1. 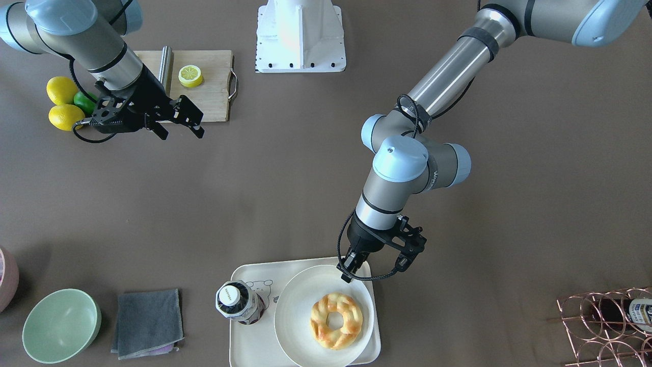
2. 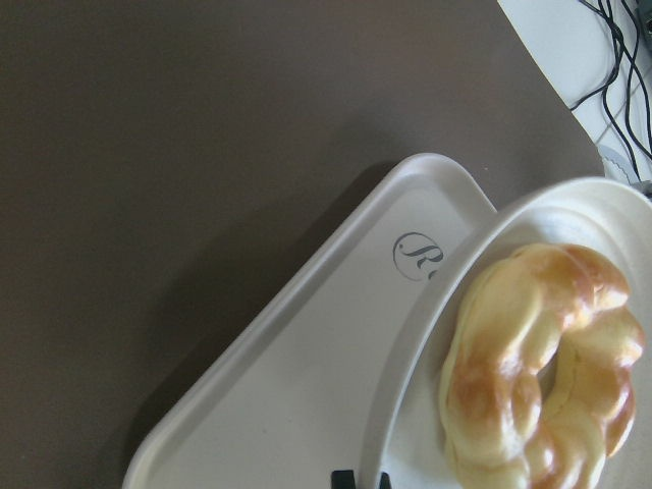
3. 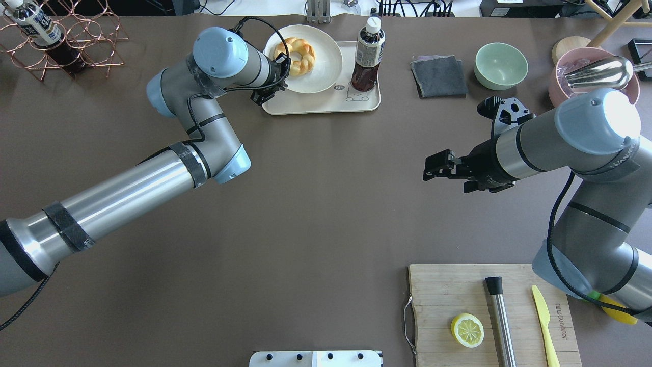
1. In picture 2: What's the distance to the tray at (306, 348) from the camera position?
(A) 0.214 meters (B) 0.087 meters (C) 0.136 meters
(A) 0.214 meters
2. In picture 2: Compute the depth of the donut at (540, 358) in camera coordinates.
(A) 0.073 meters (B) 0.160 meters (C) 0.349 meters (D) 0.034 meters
(B) 0.160 meters
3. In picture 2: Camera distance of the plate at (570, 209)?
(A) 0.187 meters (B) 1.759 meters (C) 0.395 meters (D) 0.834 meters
(A) 0.187 meters
